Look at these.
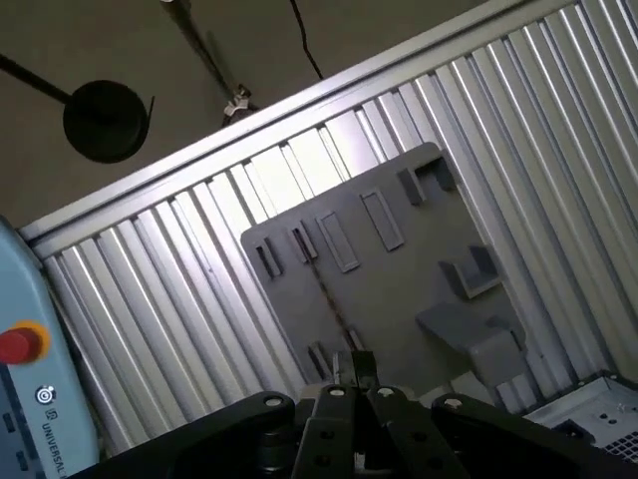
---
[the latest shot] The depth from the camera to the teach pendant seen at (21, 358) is 0.32m.
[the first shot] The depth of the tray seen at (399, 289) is 0.37m.
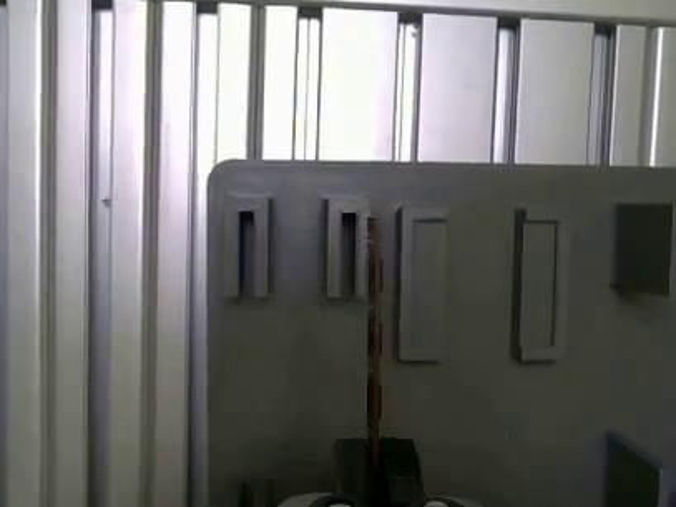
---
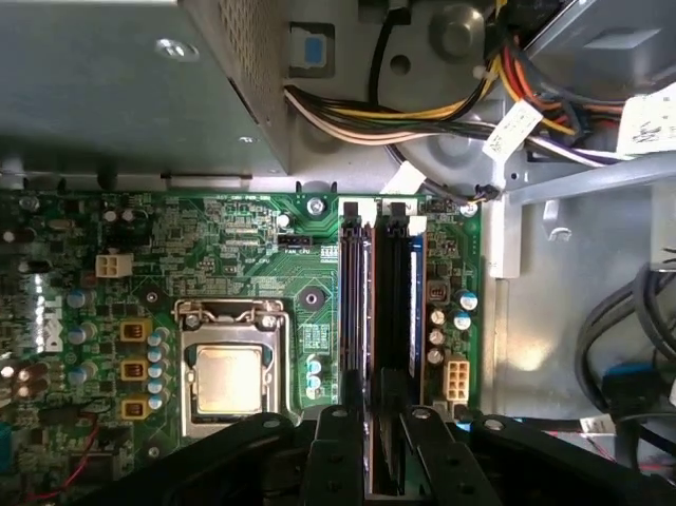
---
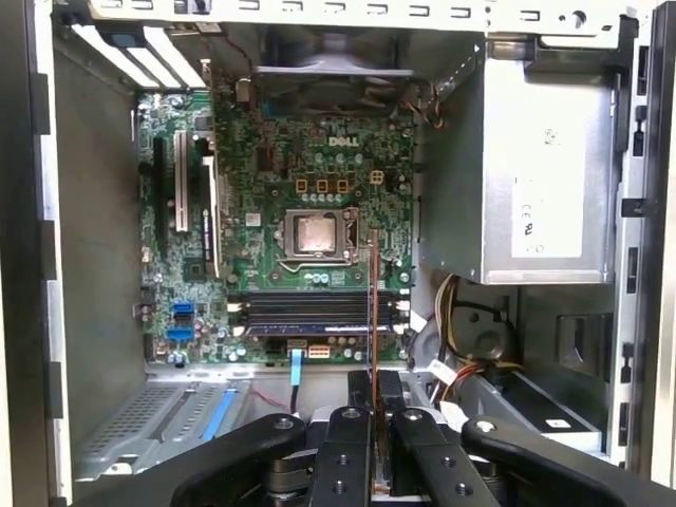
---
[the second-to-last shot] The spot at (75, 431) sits 0.20m from the camera.
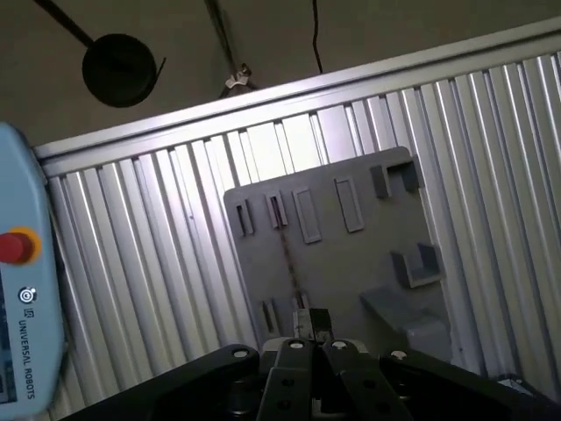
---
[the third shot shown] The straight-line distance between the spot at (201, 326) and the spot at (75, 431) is 0.08m.
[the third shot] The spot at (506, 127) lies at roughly 0.17m from the camera.
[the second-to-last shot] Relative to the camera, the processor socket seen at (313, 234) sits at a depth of 0.37m.
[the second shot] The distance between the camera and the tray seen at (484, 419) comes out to 0.26m.
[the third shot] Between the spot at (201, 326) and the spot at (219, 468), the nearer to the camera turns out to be the spot at (219, 468).
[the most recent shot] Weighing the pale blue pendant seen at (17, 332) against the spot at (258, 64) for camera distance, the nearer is the pale blue pendant seen at (17, 332).
